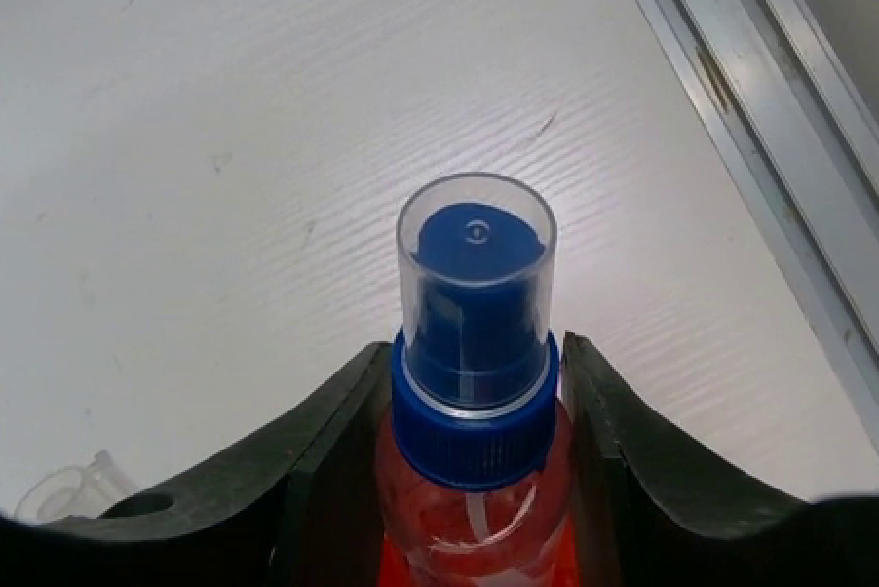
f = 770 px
Estimate the straight-line distance from the gripper tips to the bottle at (472, 451).
2.9 centimeters
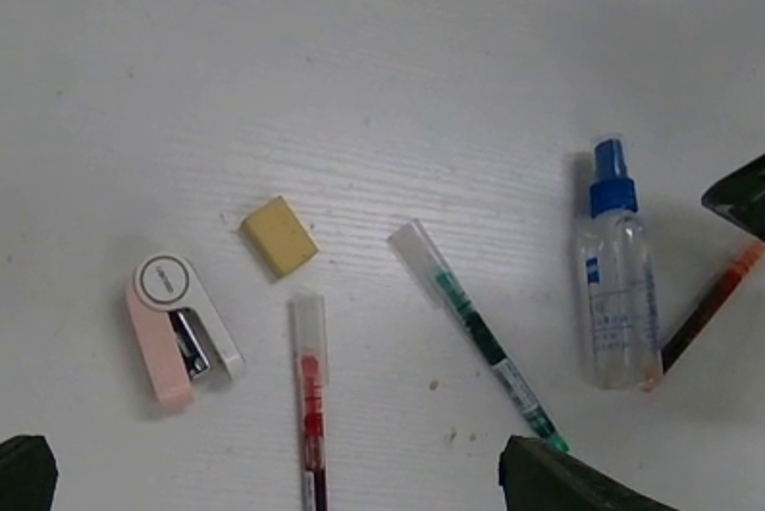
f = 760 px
Estimate the straight-line distance from the gripper tips to the blue-capped bottle at (615, 257).
A. 28.9 centimeters B. 61.2 centimeters
A
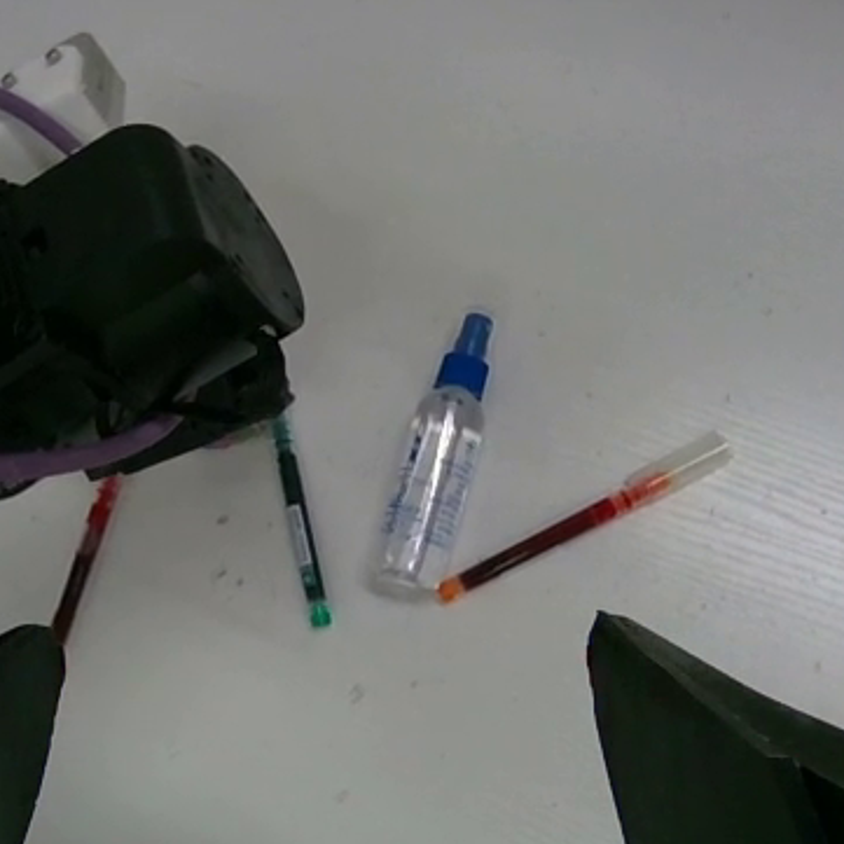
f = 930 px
Estimate the straight-line distance from the gripper tips to the blue-capped bottle at (436, 468).
A. 27.4 centimeters B. 12.8 centimeters
A
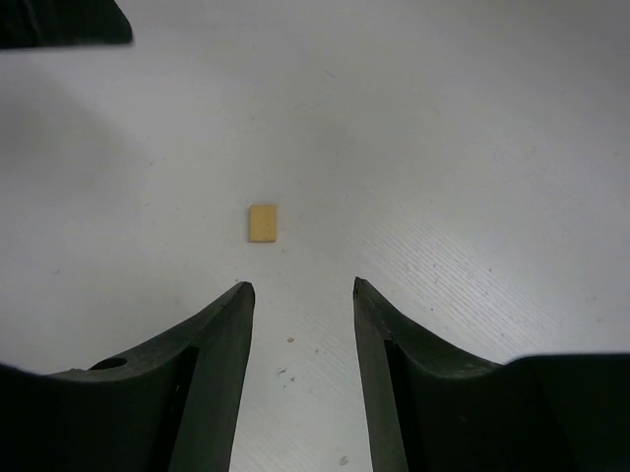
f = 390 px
Estimate the straight-line distance from the gripper tips to the tan eraser at (261, 213).
A. 41.7 centimeters B. 20.1 centimeters
B
